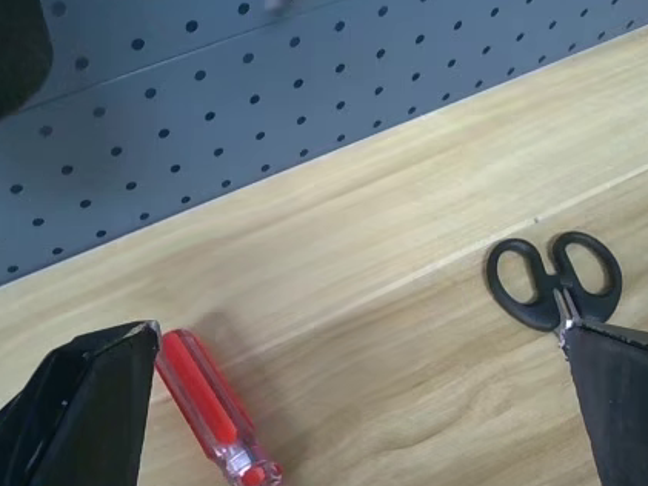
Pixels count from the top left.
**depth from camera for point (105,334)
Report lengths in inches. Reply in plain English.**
From the lens, point (105,334) is about 3.6 inches away.

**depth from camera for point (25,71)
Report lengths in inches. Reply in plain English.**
From the lens, point (25,71) is about 6.1 inches away.

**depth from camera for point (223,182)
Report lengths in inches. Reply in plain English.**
From the lens, point (223,182) is about 13.4 inches away.

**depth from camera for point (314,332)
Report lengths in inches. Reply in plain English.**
From the lens, point (314,332) is about 11.5 inches away.

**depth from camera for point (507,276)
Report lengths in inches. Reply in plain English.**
From the lens, point (507,276) is about 12.0 inches away.

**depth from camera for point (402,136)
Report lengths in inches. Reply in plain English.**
From the lens, point (402,136) is about 14.5 inches away.

